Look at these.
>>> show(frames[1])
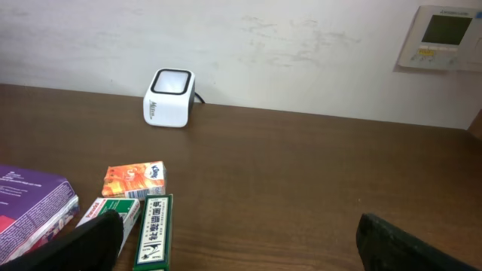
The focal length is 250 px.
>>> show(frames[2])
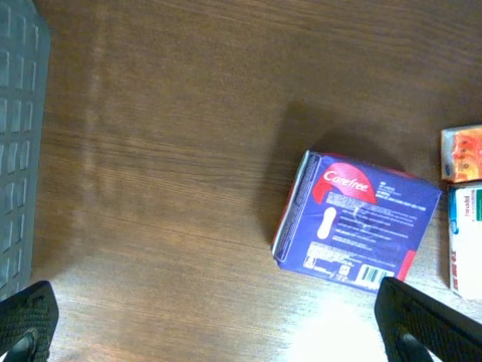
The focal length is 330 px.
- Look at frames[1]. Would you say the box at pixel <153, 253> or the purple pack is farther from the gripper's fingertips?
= purple pack
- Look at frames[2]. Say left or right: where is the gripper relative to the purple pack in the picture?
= left
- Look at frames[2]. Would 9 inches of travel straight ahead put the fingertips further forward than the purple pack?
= yes
